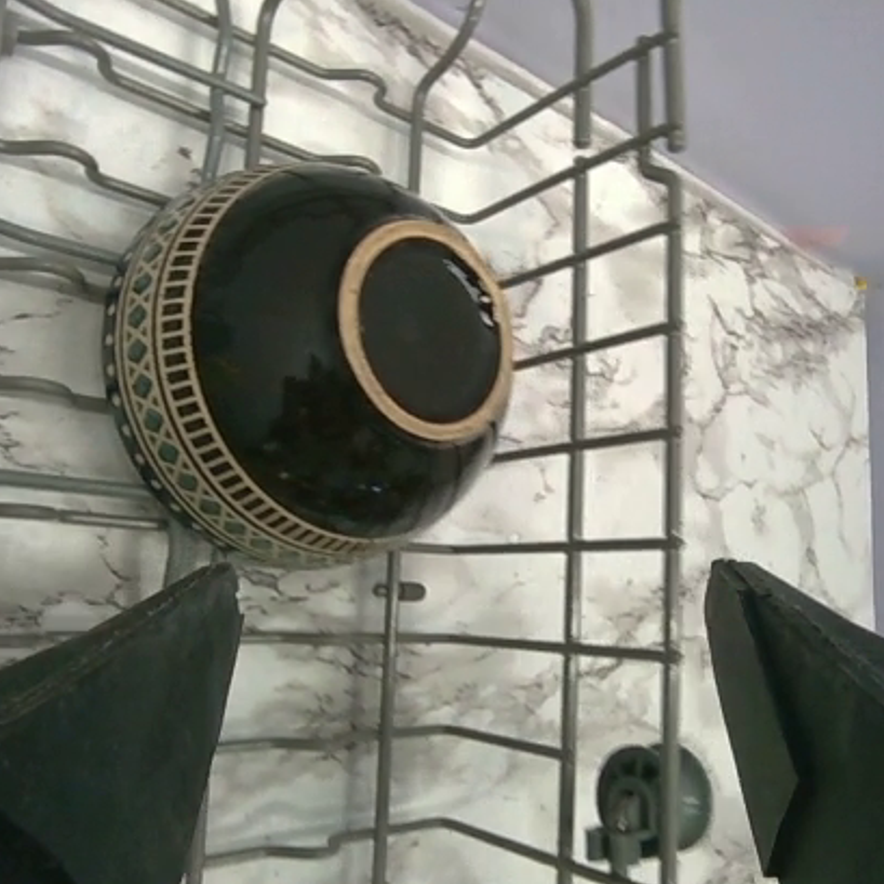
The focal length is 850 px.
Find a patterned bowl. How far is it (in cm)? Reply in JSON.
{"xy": [310, 353], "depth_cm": 18.5}
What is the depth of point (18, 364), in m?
0.21
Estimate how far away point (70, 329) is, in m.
0.21
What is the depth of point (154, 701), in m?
0.11
